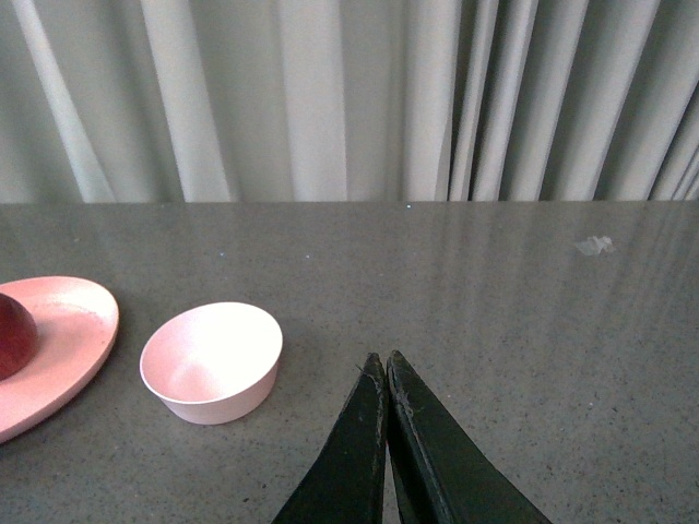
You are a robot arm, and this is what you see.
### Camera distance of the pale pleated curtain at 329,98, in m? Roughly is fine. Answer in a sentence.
The camera is separated from the pale pleated curtain at 329,98 by 0.63 meters.

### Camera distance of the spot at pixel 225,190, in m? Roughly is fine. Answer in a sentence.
The camera is separated from the spot at pixel 225,190 by 0.73 meters.

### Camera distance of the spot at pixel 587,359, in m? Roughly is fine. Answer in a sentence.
The camera is separated from the spot at pixel 587,359 by 0.42 meters.

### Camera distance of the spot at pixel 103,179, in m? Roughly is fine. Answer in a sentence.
The camera is separated from the spot at pixel 103,179 by 0.72 meters.

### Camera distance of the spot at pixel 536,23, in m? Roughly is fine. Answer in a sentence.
The camera is separated from the spot at pixel 536,23 by 0.56 meters.

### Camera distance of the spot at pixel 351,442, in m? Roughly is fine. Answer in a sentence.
The camera is separated from the spot at pixel 351,442 by 0.07 meters.

